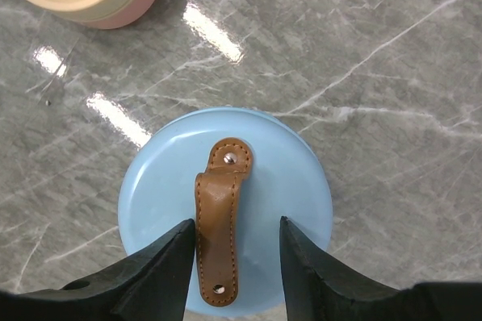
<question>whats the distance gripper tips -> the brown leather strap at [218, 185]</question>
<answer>roughly 0.029 m</answer>
